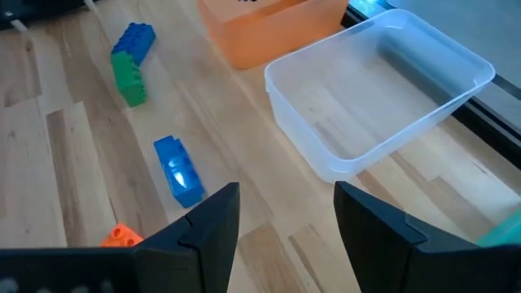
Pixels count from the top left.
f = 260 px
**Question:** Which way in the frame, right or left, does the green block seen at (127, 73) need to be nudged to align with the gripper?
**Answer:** right

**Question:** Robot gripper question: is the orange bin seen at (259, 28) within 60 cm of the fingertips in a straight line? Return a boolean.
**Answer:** True

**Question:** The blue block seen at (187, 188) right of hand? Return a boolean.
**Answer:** False

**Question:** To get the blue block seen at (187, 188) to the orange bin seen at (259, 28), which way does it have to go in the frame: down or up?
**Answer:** up

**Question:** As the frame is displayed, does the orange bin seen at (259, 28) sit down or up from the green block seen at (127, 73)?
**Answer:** up

